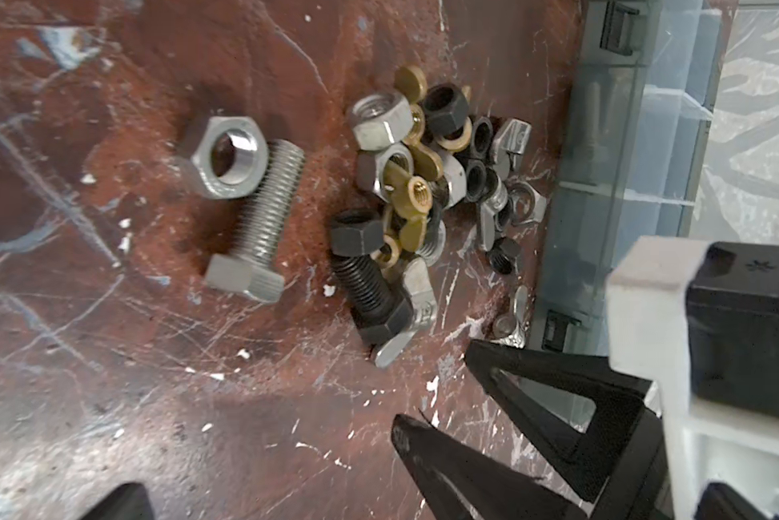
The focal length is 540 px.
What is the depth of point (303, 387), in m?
0.223
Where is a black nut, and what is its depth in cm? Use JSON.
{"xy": [359, 223], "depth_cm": 20.9}
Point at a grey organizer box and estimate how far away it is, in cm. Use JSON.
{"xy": [636, 60], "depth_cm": 33.7}
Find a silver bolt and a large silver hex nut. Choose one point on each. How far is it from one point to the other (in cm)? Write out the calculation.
Silver bolt: at (242, 274), depth ~ 16.6 cm
Large silver hex nut: at (231, 134), depth ~ 16.9 cm
Gap across the image ~ 4.1 cm
Depth gap = 16.9 - 16.6 = 0.3 cm
Total distance = sqrt(gap across the image**2 + depth gap**2) = sqrt(4.1**2 + 0.3**2) = 4.1 cm
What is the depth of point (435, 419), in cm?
30.9
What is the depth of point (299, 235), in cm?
20.7
